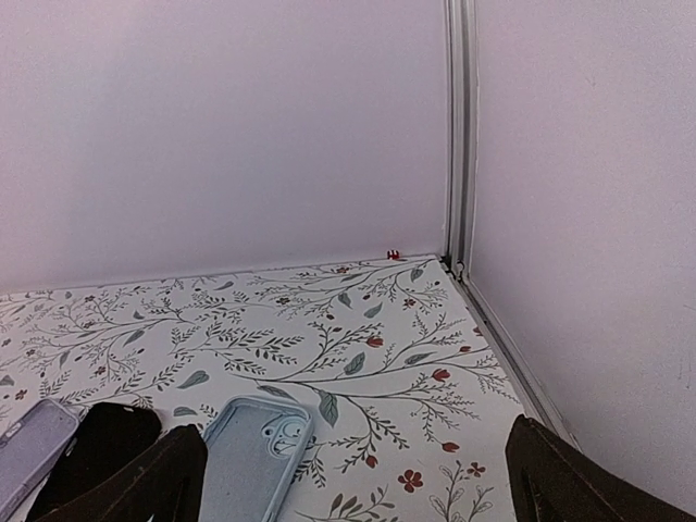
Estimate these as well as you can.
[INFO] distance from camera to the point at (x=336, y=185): 47.8 cm.
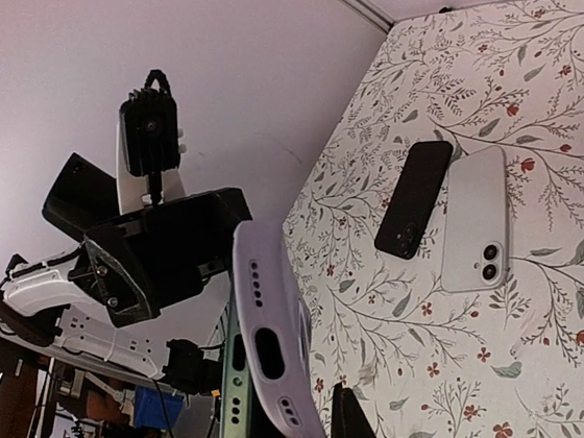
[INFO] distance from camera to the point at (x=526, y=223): 26.2 cm.
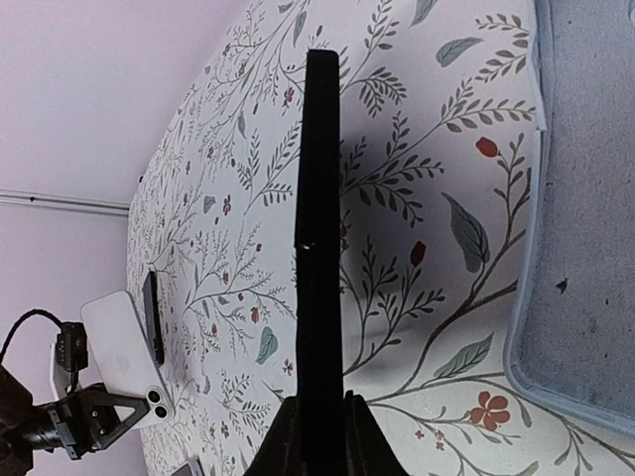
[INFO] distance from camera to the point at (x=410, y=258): 13.6 cm.
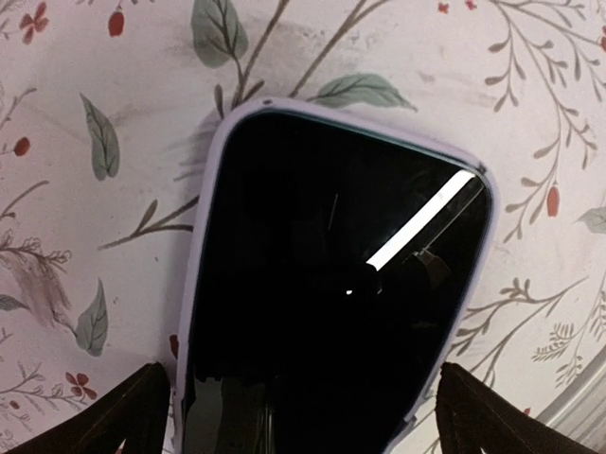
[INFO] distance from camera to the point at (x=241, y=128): 7.5 cm.
